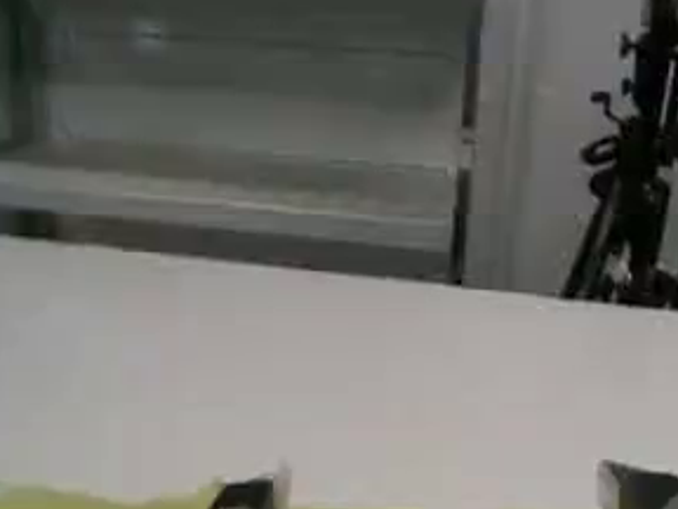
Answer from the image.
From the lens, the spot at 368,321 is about 22.1 inches away.
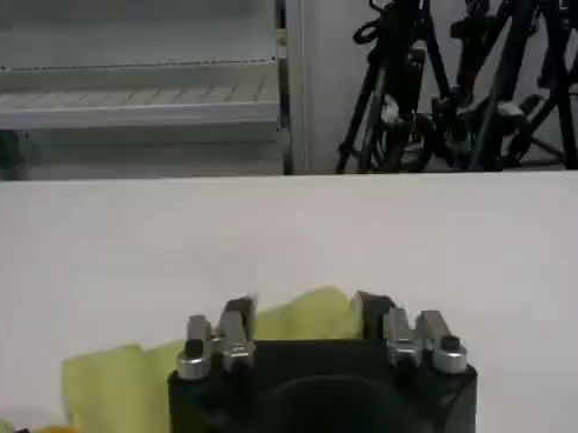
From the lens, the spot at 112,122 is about 31.9 inches away.
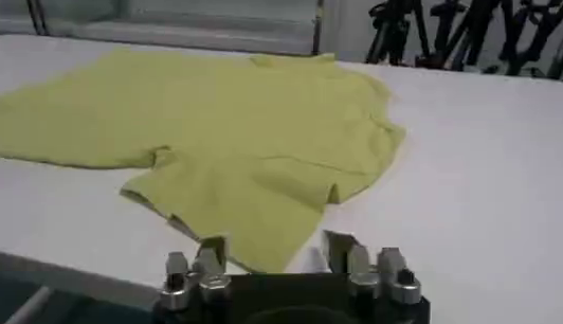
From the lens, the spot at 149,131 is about 15.1 inches away.
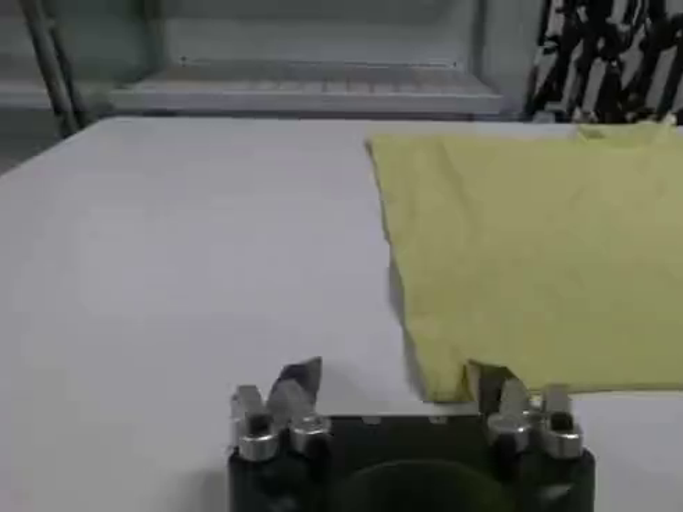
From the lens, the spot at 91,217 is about 15.2 inches away.
